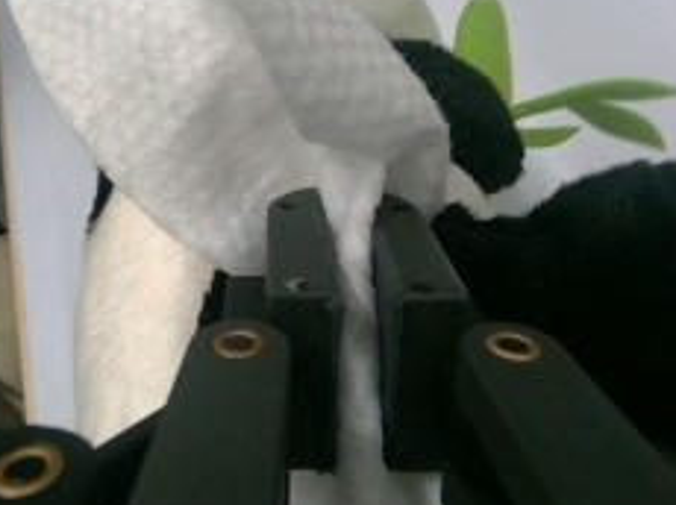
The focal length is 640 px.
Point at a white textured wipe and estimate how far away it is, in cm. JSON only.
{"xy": [236, 92], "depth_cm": 10.5}
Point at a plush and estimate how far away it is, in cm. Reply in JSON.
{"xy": [633, 268], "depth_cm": 8.8}
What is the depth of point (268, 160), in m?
0.113
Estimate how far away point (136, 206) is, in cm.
12.3
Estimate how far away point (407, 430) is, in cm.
7.8
